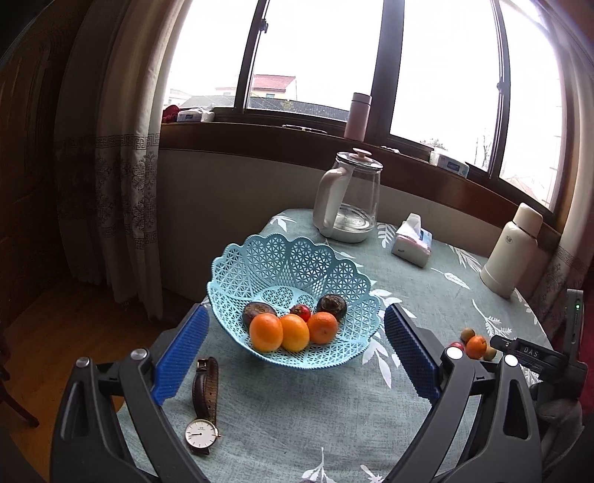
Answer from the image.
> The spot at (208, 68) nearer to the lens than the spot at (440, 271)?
no
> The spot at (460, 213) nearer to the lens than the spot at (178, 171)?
yes
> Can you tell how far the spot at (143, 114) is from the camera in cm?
58.6 cm
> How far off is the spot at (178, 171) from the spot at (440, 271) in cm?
95.8 cm
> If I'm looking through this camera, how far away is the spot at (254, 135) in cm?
69.6 cm
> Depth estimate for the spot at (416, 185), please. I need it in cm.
65.2 cm
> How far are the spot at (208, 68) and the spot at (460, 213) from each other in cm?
116.2 cm
